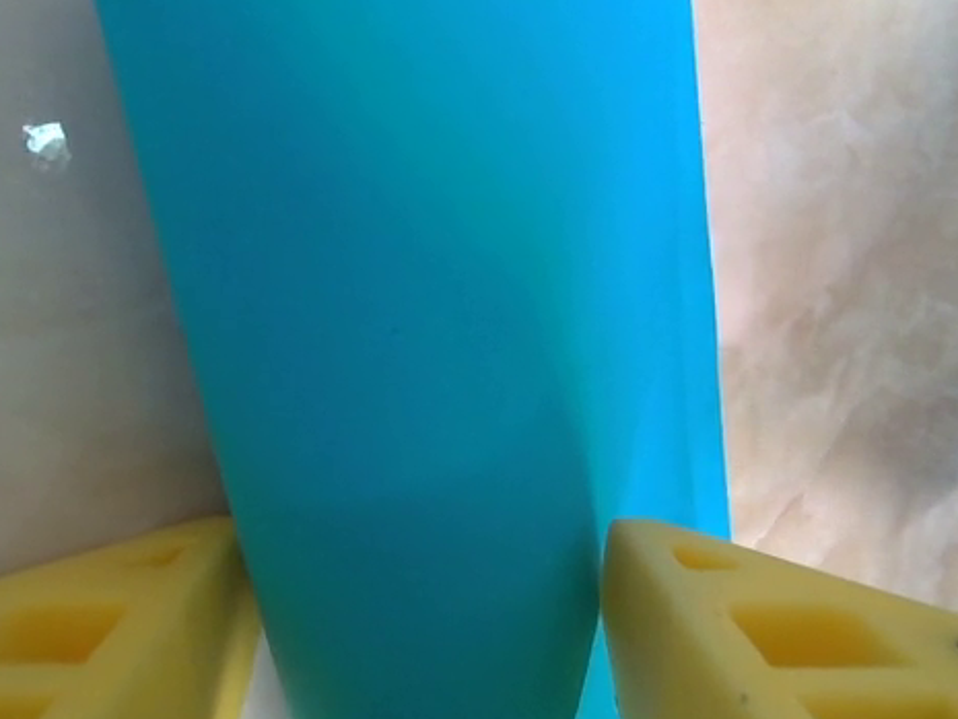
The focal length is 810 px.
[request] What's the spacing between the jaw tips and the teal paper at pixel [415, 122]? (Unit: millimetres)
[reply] Distance is 50 millimeters.
